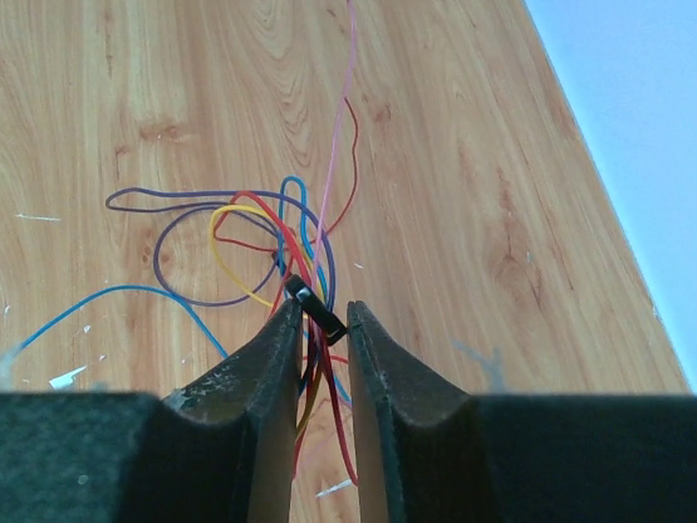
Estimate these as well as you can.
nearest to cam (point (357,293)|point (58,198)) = point (58,198)
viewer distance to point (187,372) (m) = 0.271
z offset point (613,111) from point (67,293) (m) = 0.255
